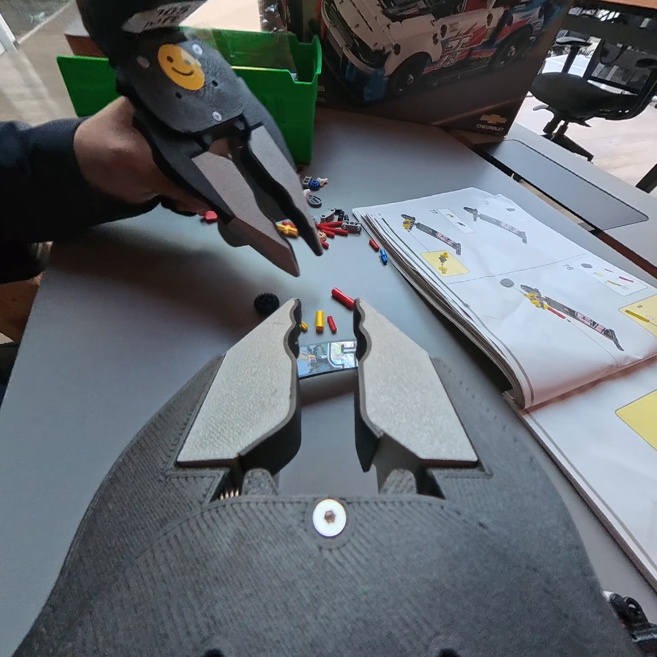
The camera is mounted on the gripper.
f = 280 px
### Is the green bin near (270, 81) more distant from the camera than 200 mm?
Yes.

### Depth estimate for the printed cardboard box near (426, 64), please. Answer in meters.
About 0.455 m.

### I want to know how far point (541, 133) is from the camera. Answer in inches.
About 87.7 in.

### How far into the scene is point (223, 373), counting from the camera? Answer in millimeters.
About 87 mm.

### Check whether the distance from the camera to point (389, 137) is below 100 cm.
Yes.

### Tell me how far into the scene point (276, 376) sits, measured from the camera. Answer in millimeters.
About 86 mm.

